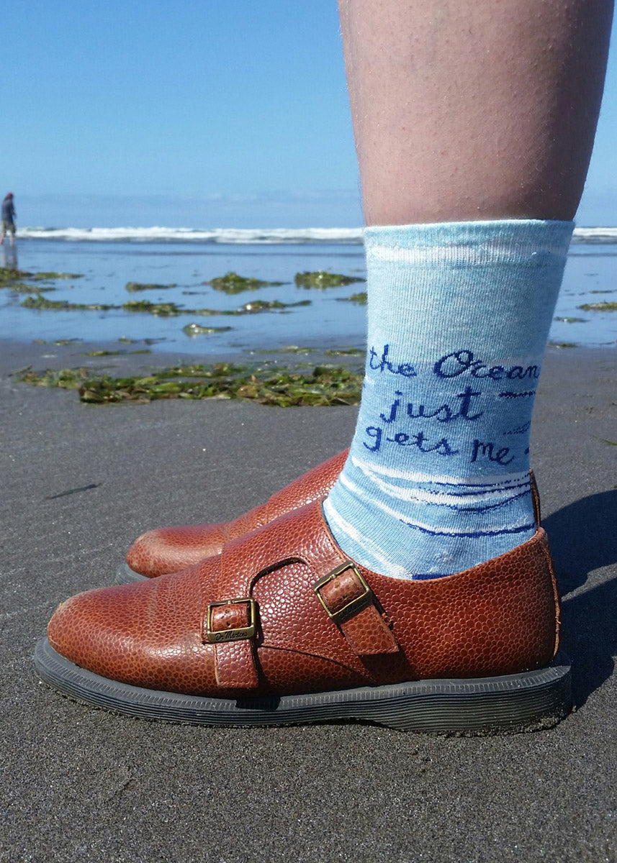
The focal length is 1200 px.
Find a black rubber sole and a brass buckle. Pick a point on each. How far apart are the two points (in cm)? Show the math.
Black rubber sole: at (345, 703), depth ≈ 66.3 cm
Brass buckle: at (353, 603), depth ≈ 65.6 cm
Difference across the image ≈ 5.7 cm
Depth difference = 66.3 - 65.6 = 0.7 cm
Distance = √(difference across the image² + depth difference²) = √(5.7² + 0.7²) = 5.7 cm
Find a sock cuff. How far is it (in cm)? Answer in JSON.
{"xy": [471, 241], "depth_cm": 60.1}
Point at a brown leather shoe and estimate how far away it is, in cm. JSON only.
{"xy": [320, 639], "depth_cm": 66.8}
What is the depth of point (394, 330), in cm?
63.3
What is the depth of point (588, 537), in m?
0.892
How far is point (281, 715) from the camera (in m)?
0.666
